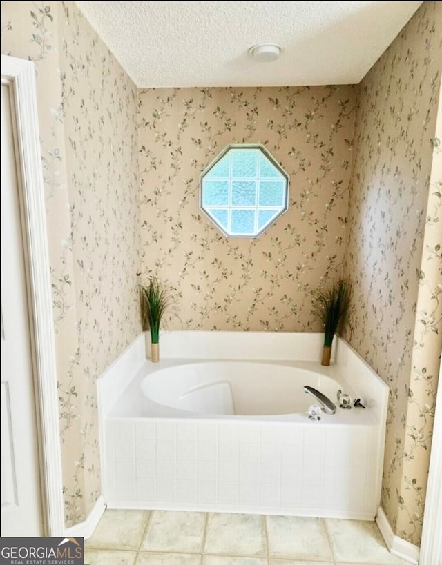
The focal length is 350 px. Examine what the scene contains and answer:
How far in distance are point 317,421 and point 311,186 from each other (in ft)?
4.85

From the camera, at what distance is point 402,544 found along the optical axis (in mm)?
1472

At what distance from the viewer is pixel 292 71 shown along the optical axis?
1.68 m

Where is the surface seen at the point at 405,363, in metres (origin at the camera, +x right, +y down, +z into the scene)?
(0.77, 0.34, 1.44)

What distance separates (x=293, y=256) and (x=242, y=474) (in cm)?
138

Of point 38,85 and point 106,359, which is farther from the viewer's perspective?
point 106,359

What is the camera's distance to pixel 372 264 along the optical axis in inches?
73.4

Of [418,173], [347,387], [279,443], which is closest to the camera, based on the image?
[418,173]

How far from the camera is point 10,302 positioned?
0.69 metres

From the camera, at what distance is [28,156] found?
2.55 feet

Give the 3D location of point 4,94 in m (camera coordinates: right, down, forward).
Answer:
(-0.45, -0.39, 0.71)

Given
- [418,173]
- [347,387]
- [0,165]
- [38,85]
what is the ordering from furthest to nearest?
[347,387]
[418,173]
[38,85]
[0,165]

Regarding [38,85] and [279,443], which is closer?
[38,85]

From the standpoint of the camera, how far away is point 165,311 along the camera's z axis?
247 cm

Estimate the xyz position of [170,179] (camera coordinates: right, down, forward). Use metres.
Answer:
(-0.34, -0.70, 2.36)

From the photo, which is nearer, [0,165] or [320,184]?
[0,165]

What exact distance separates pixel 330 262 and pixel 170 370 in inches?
51.8

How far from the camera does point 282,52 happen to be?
1.03 m

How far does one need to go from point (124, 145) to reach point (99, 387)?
4.48 ft

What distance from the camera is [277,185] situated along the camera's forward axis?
2.33 metres

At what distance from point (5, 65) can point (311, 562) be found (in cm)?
190

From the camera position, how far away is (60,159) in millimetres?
1174

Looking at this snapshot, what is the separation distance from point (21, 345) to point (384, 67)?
2007 millimetres
